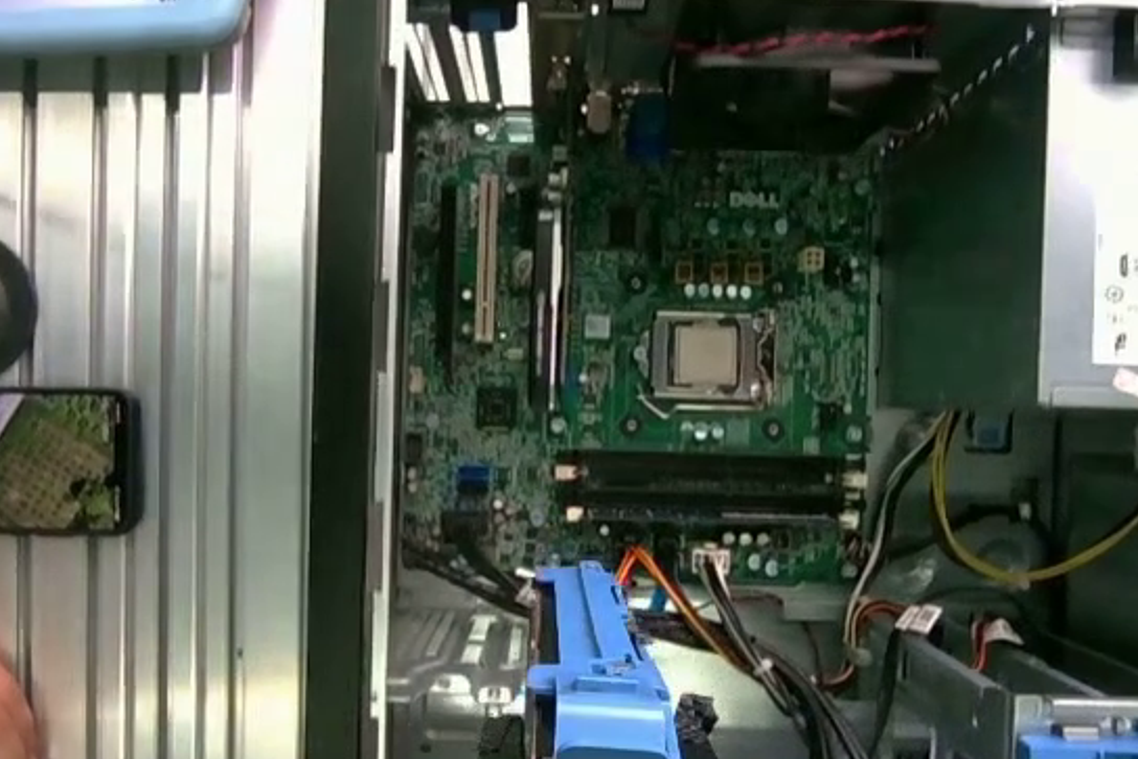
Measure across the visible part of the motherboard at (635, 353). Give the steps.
True span ~ 20.6 cm
Opposite edges: (621, 550), (650, 158)
Span in pixels = sqrt((650 - 621)**2 + (550 - 158)**2) = 393 px
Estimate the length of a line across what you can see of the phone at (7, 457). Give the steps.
True span ~ 7.7 cm
Opposite edges: (6, 531), (8, 389)
Span in pixels = sqrt((8 - 6)**2 + (531 - 389)**2) = 142 px
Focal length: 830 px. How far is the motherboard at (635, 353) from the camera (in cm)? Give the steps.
Depth = focal length * true span / span in pixels = 830 * 20.6 / 393 = 43.5 cm
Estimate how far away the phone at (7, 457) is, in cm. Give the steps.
Depth = focal length * true span / span in pixels = 830 * 7.7 / 142 = 45.0 cm
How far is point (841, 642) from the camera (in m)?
0.446
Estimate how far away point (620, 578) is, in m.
0.398
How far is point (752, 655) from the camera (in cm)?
38.2
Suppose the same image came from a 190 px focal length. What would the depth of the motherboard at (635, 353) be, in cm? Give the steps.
Depth = focal length * true span / span in pixels = 190 * 20.6 / 393 = 10.0 cm
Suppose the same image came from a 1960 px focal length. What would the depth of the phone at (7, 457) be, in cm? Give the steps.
Depth = focal length * true span / span in pixels = 1960 * 7.7 / 142 = 106.3 cm
